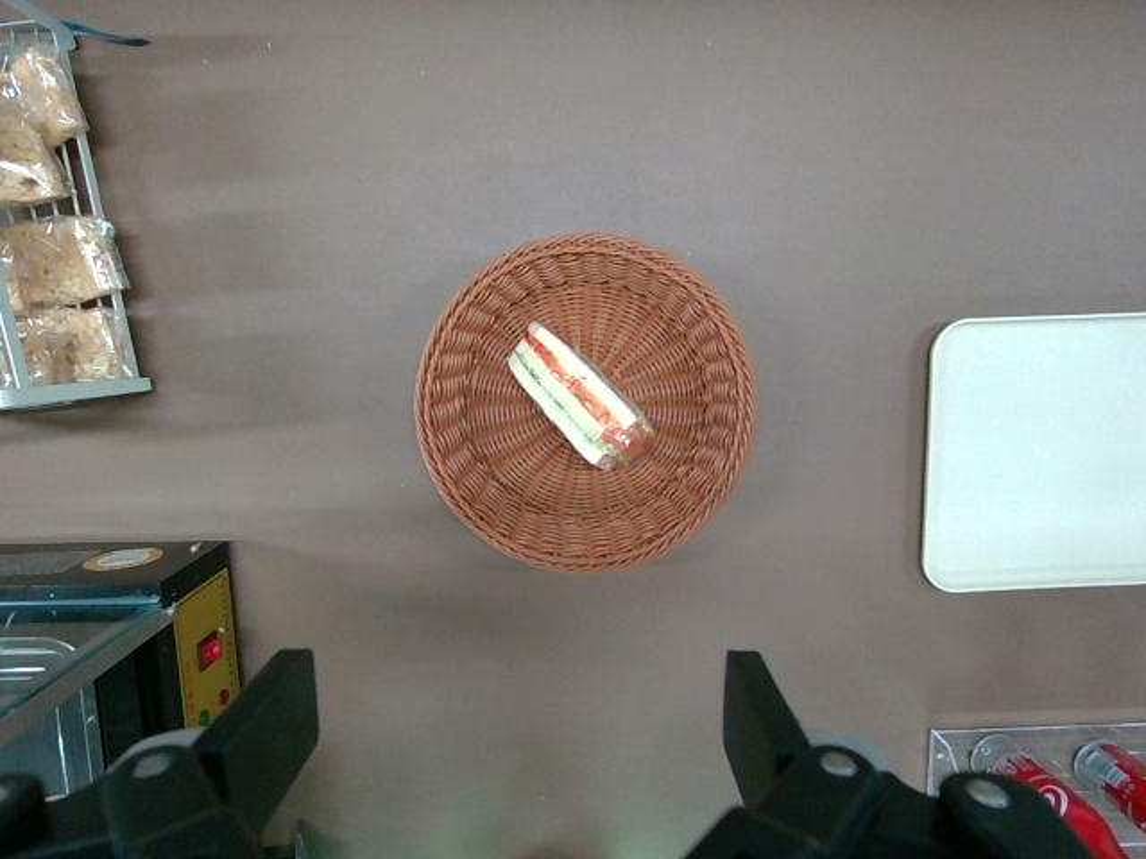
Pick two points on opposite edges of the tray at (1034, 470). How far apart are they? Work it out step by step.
Physical size: about 25.8 cm
Edges: (1034, 317), (1034, 587)
Apparent size = 587 - 317 = 270 px
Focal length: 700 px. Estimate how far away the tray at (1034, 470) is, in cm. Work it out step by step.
Distance from the camera = focal length * physical size / apparent size = 700 * 25.8 / 270 = 66.9 cm
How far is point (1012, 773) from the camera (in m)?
0.666
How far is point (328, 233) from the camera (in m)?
0.606
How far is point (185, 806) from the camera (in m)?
0.089
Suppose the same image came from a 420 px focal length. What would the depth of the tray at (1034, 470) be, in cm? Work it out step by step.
Distance from the camera = focal length * physical size / apparent size = 420 * 25.8 / 270 = 40.1 cm
